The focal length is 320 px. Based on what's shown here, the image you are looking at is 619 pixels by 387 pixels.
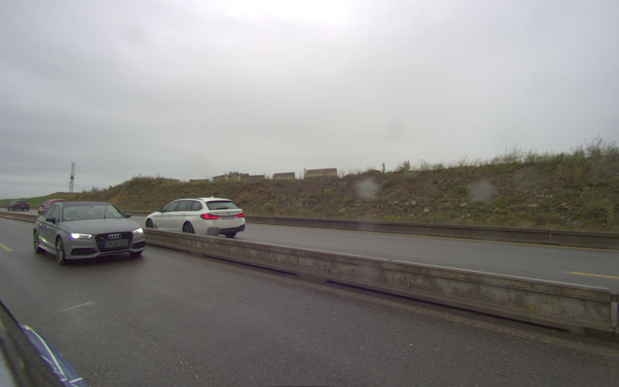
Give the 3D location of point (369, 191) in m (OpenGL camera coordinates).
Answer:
(4.90, 0.10, -24.34)

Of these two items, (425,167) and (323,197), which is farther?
(323,197)

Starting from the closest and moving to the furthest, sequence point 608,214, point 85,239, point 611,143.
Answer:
point 85,239
point 608,214
point 611,143

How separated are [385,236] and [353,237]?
4.55 ft

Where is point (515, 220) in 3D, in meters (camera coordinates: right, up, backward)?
(10.23, -1.33, -15.61)

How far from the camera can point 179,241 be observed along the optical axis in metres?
9.14

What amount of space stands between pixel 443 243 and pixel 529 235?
2.64 metres

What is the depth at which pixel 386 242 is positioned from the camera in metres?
10.4

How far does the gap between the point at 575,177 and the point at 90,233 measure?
21.2 meters

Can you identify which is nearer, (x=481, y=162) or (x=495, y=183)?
(x=495, y=183)

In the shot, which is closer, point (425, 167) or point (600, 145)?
point (600, 145)

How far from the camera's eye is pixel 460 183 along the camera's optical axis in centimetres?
2031

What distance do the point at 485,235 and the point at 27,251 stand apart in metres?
14.3

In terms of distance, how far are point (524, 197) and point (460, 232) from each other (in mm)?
8490

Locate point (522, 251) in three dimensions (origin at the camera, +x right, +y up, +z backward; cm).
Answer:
(664, -174, -981)

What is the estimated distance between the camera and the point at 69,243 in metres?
7.49

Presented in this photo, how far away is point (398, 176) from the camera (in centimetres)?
2434

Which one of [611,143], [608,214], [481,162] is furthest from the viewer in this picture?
[481,162]

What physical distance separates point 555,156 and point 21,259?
78.5 feet

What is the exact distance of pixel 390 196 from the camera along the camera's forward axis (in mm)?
22247

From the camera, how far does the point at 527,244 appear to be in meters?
9.69

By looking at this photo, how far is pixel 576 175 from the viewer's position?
16.5m

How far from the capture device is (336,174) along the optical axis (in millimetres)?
30252
